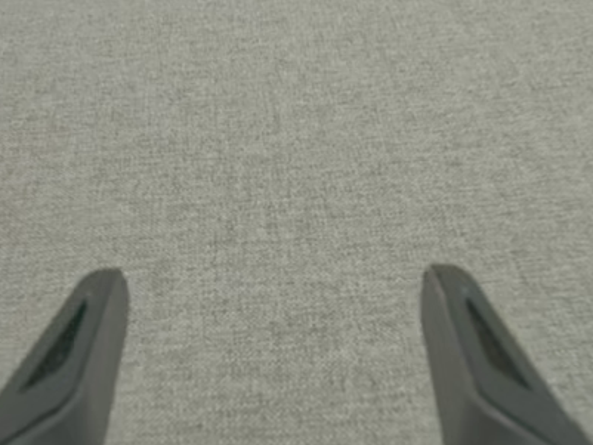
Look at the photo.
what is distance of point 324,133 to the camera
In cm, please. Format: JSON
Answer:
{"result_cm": 20.2}
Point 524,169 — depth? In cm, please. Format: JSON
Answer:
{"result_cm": 18.9}
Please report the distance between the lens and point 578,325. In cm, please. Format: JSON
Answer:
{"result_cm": 15.5}
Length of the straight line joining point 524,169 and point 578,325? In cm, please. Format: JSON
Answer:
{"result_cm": 4.9}
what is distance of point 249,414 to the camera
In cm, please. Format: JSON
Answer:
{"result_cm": 14.2}
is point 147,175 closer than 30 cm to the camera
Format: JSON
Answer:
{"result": true}
